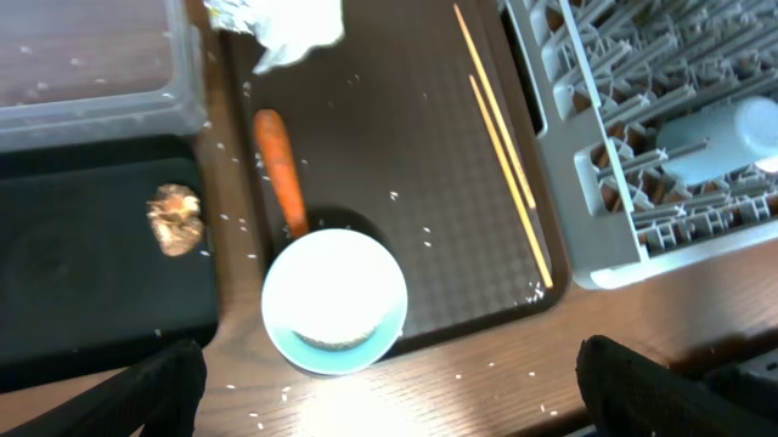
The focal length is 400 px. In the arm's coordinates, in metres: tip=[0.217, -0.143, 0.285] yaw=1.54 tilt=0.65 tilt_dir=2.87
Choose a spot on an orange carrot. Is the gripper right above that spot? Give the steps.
Orange carrot: at (271, 137)
Going straight down, the gripper lands at: (335, 305)
Offset right in the picture ≈ -0.064 m
Offset up in the picture ≈ 0.151 m
Picture right, in the arm's axes = (cos(yaw), sin(yaw)) = (cos(1.54), sin(1.54)) = (0.031, 1.000)
Picture up, in the arm's axes = (-sin(yaw), cos(yaw)) = (-1.000, 0.031)
Move = offset right × picture right + offset up × picture up = -0.064 × (0.031, 1.000) + 0.151 × (-1.000, 0.031) = (-0.153, -0.059) m
Target = tip + move = (0.217, -0.143) + (-0.153, -0.059) = (0.064, -0.202) m
Length of the move = √((-0.153)² + (-0.059)²) = 0.164 m
Lined up (within 0.02 m)? 0.164 ≥ 0.02, so no
